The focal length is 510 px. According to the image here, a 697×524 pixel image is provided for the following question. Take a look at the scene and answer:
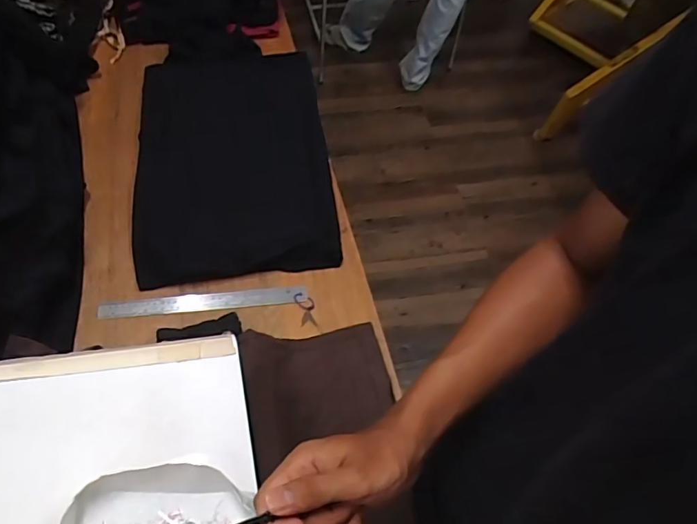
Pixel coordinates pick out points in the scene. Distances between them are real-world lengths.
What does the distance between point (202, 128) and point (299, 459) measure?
788 millimetres

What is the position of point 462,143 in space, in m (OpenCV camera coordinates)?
(0.444, -0.473, 2.199)

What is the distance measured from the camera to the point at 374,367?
75.8cm

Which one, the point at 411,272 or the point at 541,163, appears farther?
the point at 541,163

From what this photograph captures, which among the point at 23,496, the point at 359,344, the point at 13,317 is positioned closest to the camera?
the point at 23,496

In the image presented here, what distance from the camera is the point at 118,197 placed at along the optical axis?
847mm

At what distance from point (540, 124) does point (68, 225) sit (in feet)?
6.78

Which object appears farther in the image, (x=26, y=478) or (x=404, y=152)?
(x=404, y=152)

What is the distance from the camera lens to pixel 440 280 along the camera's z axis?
5.952ft

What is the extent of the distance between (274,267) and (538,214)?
1.47m

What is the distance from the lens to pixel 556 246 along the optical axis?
1.550ft

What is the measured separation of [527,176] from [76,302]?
183.5 centimetres

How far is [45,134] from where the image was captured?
0.80 meters

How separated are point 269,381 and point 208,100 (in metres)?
0.61

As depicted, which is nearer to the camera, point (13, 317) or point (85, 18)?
point (13, 317)

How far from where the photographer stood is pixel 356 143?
2077mm

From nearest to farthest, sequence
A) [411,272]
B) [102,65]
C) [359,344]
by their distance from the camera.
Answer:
[359,344]
[102,65]
[411,272]

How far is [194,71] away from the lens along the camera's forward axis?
1013 mm

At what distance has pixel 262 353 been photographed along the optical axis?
67.8 cm

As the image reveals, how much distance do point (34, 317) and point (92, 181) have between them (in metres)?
0.30

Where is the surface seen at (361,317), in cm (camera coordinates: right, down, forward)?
(1.6, 8.8, 79.7)

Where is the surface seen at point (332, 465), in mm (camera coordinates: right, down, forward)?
(-12, 146, 357)

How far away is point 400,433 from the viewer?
0.39 metres
